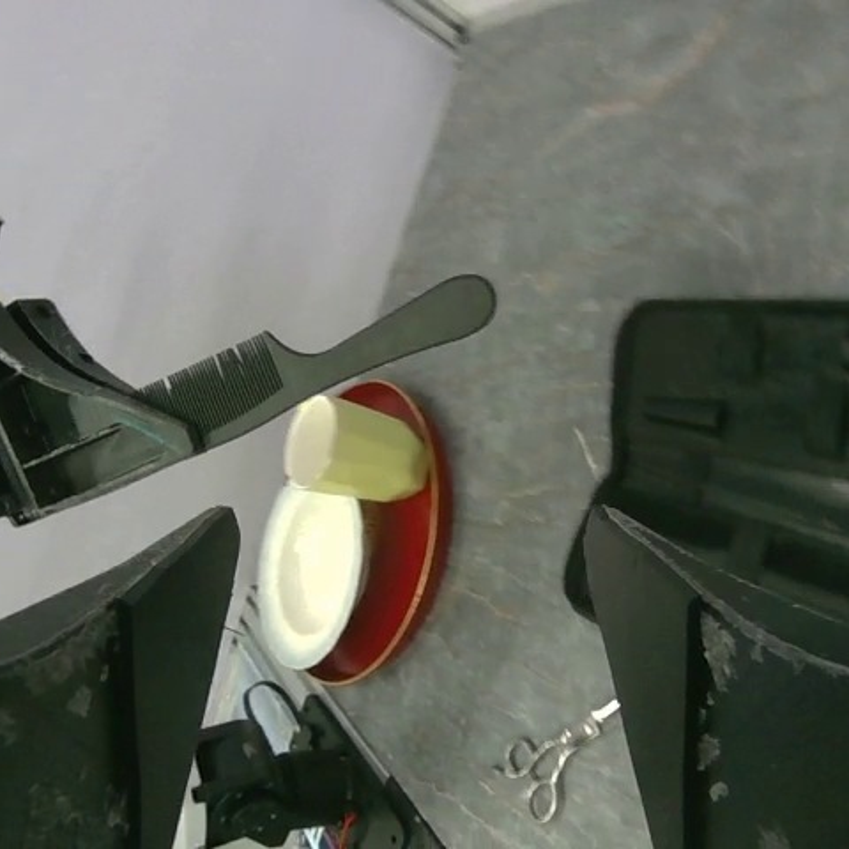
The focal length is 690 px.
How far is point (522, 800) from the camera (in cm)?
47.6
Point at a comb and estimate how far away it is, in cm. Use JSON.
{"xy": [253, 381], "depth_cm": 27.9}
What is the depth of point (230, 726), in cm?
57.9
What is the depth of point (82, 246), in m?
0.69
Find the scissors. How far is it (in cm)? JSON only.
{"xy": [524, 752], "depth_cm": 48.4}
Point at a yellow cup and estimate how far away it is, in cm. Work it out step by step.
Pixel: (347, 450)
Edges: (286, 436), (427, 463)
Apparent size = √((427 - 286)² + (463 - 436)²) = 144 px
Actual size ≈ 12.7 cm
Distance = focal length · actual size / apparent size = 690 · 12.7 / 144 = 60.9 cm
